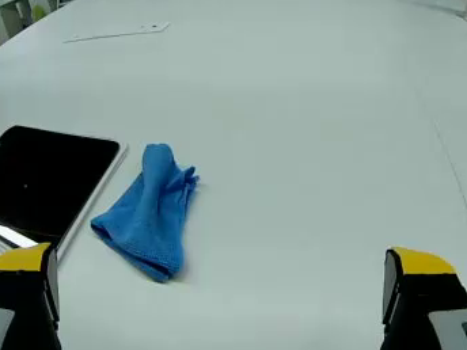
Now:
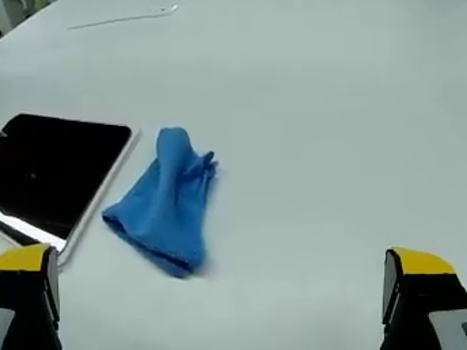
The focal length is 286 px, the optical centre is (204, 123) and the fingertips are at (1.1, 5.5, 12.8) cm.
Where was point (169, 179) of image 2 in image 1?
[153, 191]
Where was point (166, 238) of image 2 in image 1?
[148, 245]
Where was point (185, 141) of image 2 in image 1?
[168, 157]
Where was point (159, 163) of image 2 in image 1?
[143, 177]
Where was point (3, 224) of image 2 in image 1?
out of view
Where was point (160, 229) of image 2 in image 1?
[143, 238]
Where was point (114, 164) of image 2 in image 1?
[103, 177]
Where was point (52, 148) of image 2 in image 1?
[44, 160]
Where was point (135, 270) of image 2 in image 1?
[120, 276]
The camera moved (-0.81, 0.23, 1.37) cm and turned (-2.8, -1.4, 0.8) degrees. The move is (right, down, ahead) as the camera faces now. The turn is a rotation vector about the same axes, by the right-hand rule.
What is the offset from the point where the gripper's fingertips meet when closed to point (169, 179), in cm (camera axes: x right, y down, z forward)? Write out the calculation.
Match in image 1: (153, 191)
Lens distortion: small
Without the rotation = (153, 191) rotated by (2.8, 1.4, -0.8) degrees = (162, 177)
Parallax in x = 162 - 169 = -7 px, too small to triangulate
Depth ≈ 21.6 cm
Right of the camera = (x - centre x) * depth / focal length = (169 - 204) * 21.6 / 286 = -2.6 cm
Down from the camera = (y - centre y) * depth / focal length = (179 - 123) * 21.6 / 286 = 4.2 cm
From the fingertips = (right, down, depth) - fingertips = (-2.6, 4.2, 21.6) - (1.1, 5.5, 12.8) = (-3.7, -1.3, 8.8) cm
Would closing now pinch that exact spot? no
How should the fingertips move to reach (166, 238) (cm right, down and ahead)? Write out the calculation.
Match in image 1: (148, 245)
Lens distortion: too large to triangulate
Depth ≈ 17.7 cm
Right of the camera ≈ -2.5 cm
Down from the camera ≈ 7.6 cm
From the fingertips = (right, down, depth) - fingertips = (-2.5, 7.6, 17.7) - (1.1, 5.5, 12.8) = (-3.6, 2.1, 4.9) cm
Would closing now pinch that exact spot? no
